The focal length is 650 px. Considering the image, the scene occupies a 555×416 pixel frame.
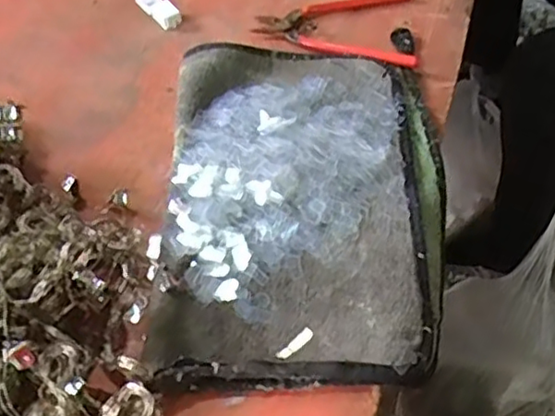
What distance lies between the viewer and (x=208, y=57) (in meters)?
0.515

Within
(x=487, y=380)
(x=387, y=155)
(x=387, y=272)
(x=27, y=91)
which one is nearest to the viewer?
(x=387, y=272)

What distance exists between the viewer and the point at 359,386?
0.365 metres

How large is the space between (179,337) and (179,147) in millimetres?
151

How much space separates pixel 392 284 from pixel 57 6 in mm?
412

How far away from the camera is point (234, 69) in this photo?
1.701 feet

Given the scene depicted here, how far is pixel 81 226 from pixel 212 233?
0.083m

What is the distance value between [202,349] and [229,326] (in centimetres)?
2.3

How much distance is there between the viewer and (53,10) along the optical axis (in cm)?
60.3

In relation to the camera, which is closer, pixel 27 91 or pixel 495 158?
pixel 27 91

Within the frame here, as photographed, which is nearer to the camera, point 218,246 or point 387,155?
point 218,246

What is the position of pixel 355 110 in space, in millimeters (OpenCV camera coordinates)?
(60, -74, 493)

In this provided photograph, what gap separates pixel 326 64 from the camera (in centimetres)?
53.3

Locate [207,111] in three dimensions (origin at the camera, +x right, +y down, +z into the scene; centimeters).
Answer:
(-5.3, -7.3, 49.2)

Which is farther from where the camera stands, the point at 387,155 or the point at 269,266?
the point at 387,155

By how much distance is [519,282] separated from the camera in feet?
2.164

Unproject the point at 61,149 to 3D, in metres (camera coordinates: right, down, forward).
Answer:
(-0.162, -0.044, 0.495)

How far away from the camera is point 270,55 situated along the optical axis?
0.534 m

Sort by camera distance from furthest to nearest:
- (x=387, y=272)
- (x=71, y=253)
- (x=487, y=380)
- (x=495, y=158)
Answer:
(x=495, y=158) → (x=487, y=380) → (x=387, y=272) → (x=71, y=253)

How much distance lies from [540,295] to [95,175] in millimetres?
456

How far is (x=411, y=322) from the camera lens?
0.387 meters

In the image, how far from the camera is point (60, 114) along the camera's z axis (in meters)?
0.515

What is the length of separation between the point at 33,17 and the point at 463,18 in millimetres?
386
